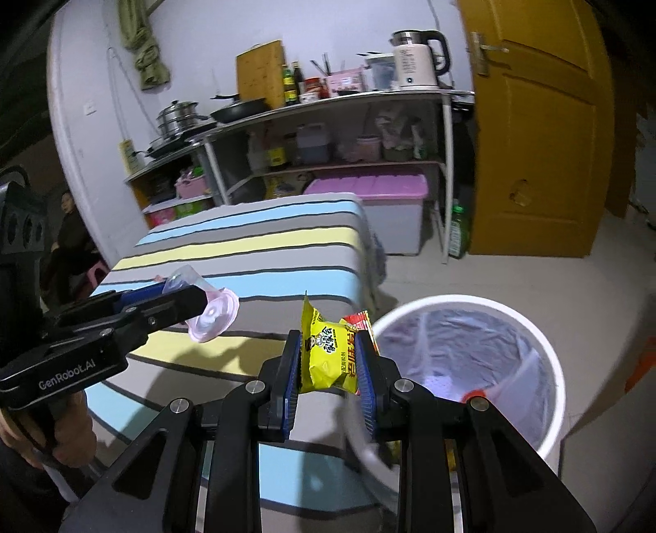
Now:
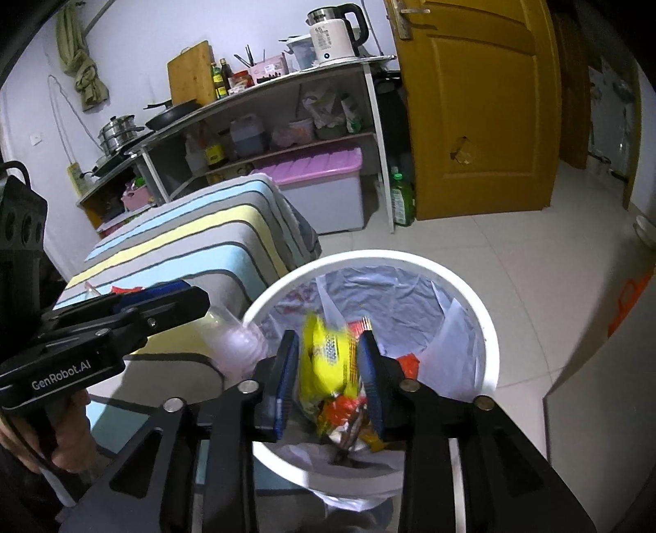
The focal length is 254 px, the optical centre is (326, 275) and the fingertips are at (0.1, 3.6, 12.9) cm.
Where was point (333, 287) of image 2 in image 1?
[430, 324]
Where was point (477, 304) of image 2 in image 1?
[552, 355]
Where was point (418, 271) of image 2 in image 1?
[508, 320]
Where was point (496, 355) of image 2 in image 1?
[563, 398]
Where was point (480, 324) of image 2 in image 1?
[553, 372]
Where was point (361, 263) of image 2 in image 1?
[460, 307]
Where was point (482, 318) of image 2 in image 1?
[555, 367]
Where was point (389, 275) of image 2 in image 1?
[480, 320]
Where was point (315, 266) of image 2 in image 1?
[422, 304]
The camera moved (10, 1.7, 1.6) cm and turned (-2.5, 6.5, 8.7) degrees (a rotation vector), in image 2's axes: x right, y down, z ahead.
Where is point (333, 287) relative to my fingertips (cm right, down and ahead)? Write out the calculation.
Same point in image 1: (430, 324)
Lens distortion: too large to triangulate
Depth ≈ 30.7 cm
Right of the camera = (x - centre x) · depth / focal length = (333 - 326) · 30.7 / 254 = 0.8 cm
Down from the camera = (y - centre y) · depth / focal length = (287 - 275) · 30.7 / 254 = 1.5 cm
From the fingertips = (right, down, depth) - fingertips = (0.8, 1.5, 30.7) - (0.1, 3.6, 12.9) = (0.7, -2.1, 17.8) cm
Is that point where the fingertips would close? no
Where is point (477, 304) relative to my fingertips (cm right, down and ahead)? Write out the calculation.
Same point in image 1: (552, 355)
Lens distortion: too large to triangulate
Depth ≈ 19.8 cm
Right of the camera ≈ 13.7 cm
Down from the camera ≈ 2.6 cm
From the fingertips = (right, down, depth) - fingertips = (13.7, 2.6, 19.8) - (0.1, 3.6, 12.9) = (13.6, -1.0, 6.9) cm
Is that point where the fingertips would close? no
